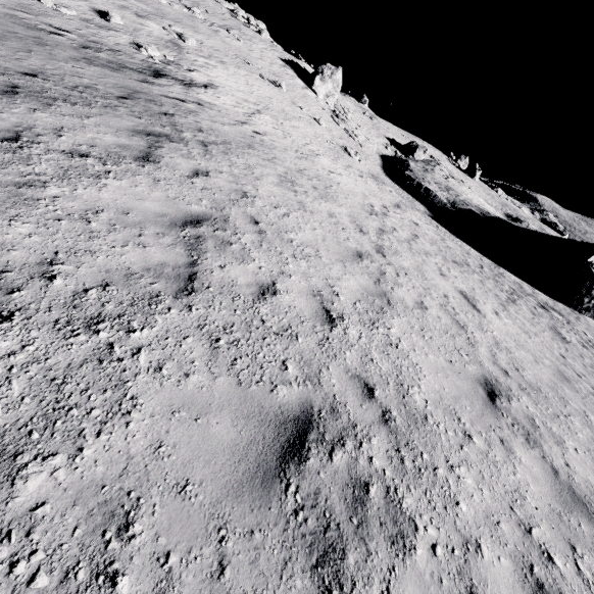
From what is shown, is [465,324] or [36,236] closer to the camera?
[36,236]

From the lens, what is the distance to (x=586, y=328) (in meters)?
19.6

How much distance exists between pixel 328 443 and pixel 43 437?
2364 mm

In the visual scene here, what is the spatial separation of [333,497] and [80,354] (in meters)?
2.58

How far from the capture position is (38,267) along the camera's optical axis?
3.46 m

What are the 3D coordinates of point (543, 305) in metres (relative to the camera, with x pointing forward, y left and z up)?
(18.90, -14.03, -0.52)

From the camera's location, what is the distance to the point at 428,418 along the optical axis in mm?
4157

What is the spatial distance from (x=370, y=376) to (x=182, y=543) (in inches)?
115

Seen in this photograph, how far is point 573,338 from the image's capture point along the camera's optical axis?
1396 cm

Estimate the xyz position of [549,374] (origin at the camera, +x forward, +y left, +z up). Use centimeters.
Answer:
(766, -587, -180)

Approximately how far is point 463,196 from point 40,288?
113ft

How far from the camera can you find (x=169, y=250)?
4.71 m

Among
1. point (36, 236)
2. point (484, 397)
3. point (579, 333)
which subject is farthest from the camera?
point (579, 333)

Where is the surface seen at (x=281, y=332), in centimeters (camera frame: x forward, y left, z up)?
(431, 22, -47)

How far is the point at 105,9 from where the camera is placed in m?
18.5

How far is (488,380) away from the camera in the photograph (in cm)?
591

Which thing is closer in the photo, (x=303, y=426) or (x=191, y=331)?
(x=303, y=426)

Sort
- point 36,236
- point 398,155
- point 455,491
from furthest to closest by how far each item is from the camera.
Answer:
1. point 398,155
2. point 36,236
3. point 455,491

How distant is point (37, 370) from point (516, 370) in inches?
318

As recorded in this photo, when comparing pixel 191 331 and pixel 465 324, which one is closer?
pixel 191 331

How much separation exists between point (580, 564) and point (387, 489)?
7.38 ft

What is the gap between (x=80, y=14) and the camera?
52.6ft

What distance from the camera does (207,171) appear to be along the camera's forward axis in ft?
25.6
